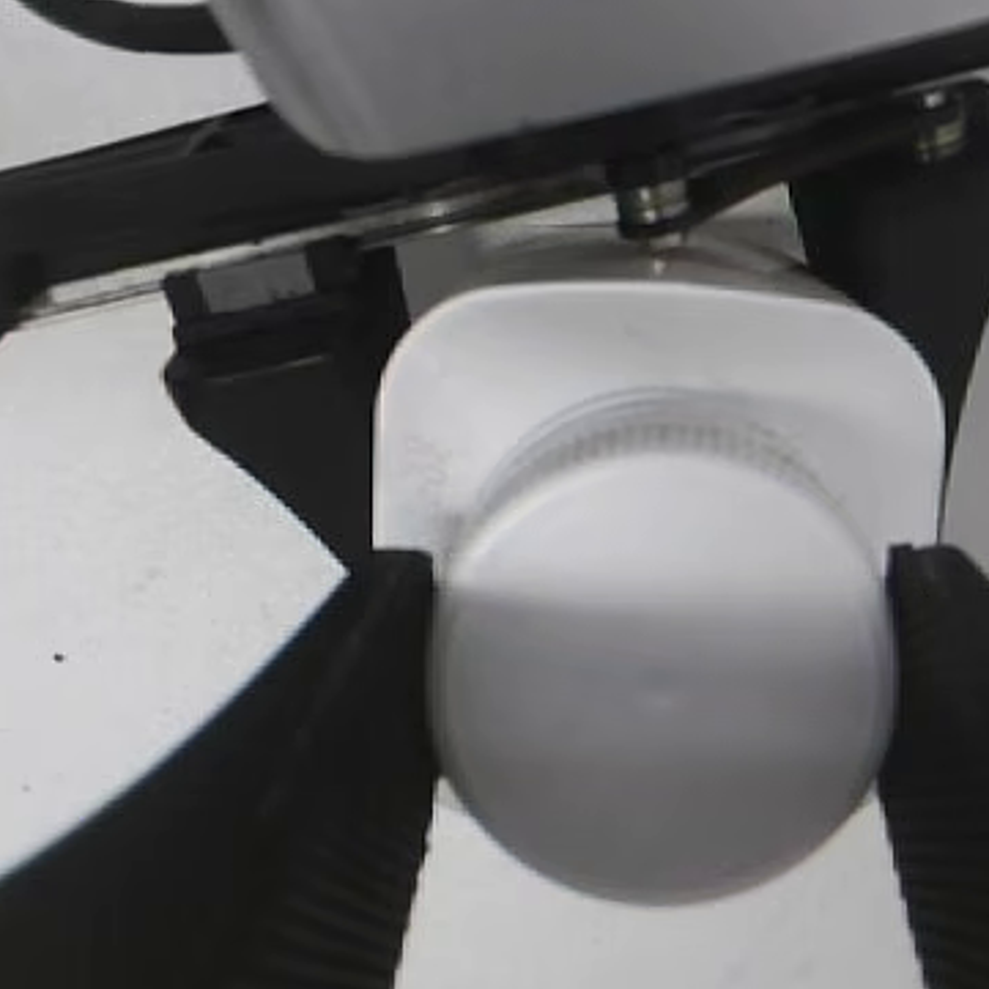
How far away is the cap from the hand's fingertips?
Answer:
0.7 inches
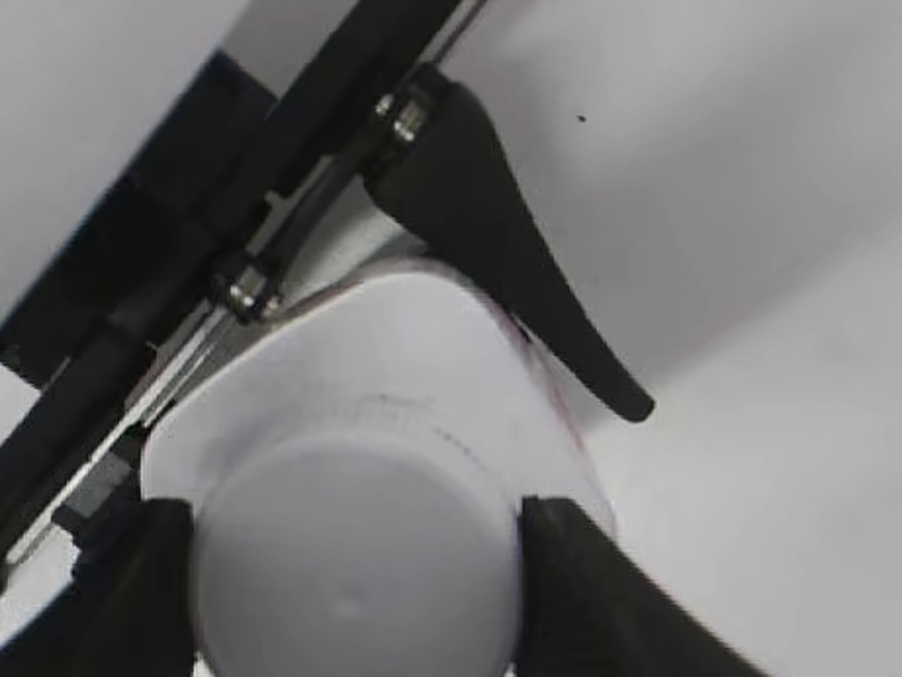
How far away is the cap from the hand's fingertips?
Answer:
0.7 inches
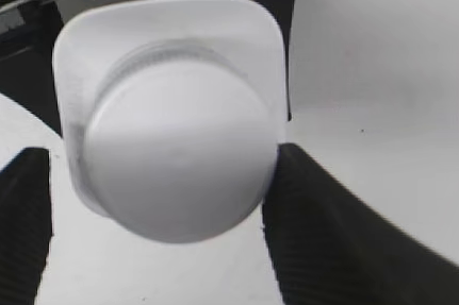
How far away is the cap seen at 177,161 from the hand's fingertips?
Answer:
0.9 inches
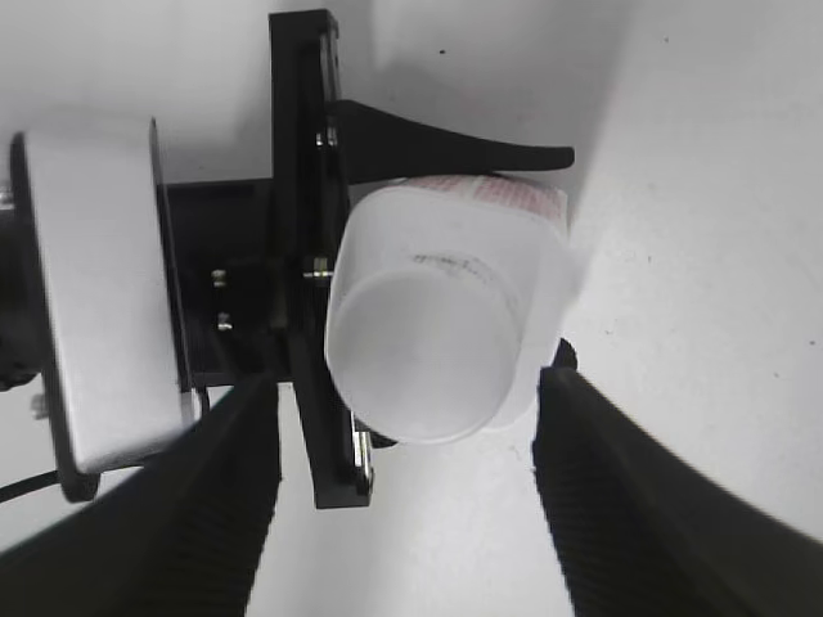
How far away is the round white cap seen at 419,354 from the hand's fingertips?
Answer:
0.5 inches
